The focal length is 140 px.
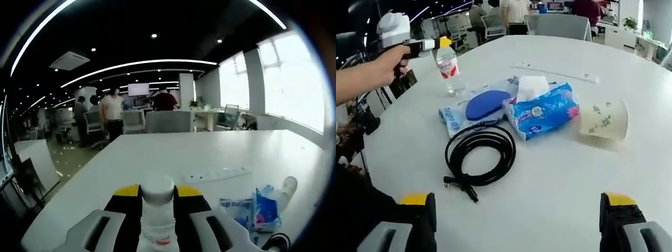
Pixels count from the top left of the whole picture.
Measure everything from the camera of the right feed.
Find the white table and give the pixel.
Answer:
(666, 169)

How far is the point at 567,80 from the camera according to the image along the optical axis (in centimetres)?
37.9

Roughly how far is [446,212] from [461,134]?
6.14 inches

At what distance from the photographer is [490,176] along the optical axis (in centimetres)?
20.5

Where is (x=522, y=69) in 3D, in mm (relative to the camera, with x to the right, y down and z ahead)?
(63, -193, 469)

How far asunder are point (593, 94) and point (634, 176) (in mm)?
232

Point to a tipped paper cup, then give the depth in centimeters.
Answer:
(604, 120), 18.8 centimeters

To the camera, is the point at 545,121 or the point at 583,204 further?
the point at 545,121

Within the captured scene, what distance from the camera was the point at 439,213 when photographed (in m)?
0.183

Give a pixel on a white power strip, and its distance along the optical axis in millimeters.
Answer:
(556, 73), 417 millimeters

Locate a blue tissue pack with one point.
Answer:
[545, 111]

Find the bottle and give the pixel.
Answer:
[450, 70]

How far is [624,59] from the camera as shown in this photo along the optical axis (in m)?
0.487

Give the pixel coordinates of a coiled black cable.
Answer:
[480,155]

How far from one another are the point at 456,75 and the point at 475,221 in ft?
1.197

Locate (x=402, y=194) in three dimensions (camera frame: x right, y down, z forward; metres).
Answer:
(-0.204, 0.132, 0.212)

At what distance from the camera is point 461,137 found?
28.7 cm

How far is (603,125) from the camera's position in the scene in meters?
0.190

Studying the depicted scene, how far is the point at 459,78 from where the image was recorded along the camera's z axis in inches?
15.82

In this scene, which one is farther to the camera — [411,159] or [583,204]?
[411,159]

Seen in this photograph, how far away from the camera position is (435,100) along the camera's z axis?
0.435 m

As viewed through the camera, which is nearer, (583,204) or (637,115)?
(583,204)

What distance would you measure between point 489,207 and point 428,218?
0.131 metres
